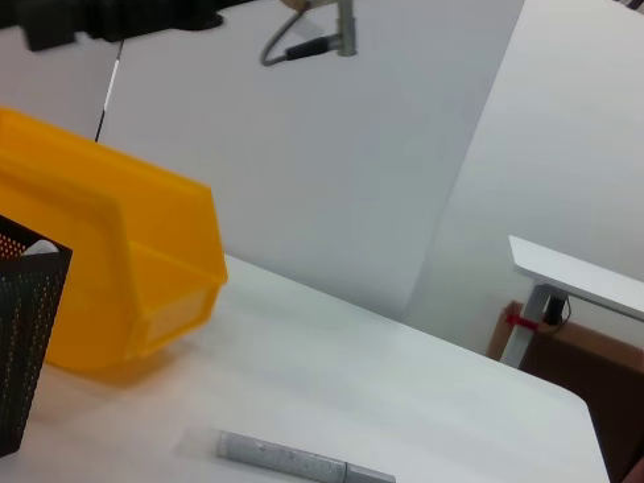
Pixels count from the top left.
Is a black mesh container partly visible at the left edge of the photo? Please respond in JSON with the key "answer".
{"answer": "yes"}

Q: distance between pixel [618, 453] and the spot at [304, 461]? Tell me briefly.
Somewhere around 2.23 m.

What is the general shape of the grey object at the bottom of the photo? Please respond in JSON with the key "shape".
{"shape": "cylindrical"}

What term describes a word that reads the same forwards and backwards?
Such a word is called a palindrome.

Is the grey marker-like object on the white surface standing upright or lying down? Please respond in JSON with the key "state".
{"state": "lying down"}

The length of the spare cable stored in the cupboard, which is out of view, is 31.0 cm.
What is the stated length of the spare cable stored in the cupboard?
The stated length of the spare cable is 31.0 cm.

